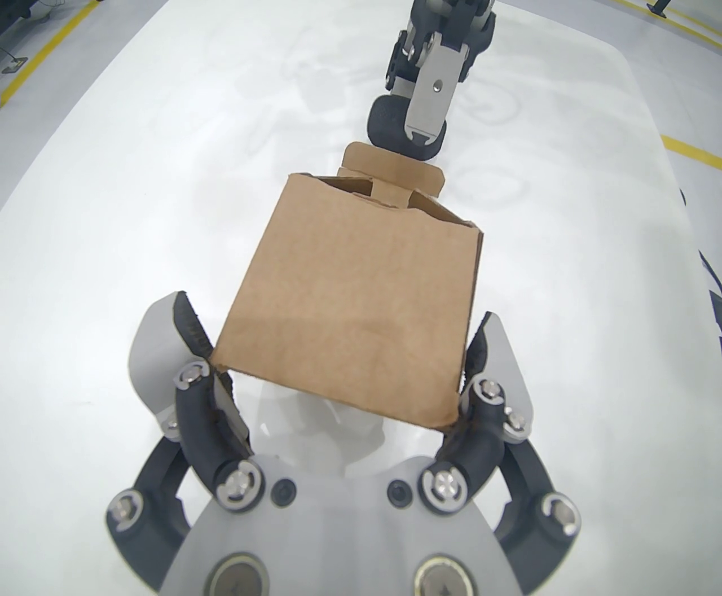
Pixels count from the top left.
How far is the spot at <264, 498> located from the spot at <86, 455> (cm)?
15.6cm
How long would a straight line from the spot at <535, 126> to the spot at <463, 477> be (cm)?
32.3cm
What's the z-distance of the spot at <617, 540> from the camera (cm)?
14.3cm
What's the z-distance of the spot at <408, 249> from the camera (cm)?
10.2cm
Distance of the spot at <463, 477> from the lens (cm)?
6.2cm
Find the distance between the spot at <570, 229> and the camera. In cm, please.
21.4cm
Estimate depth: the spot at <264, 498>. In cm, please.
5.6cm
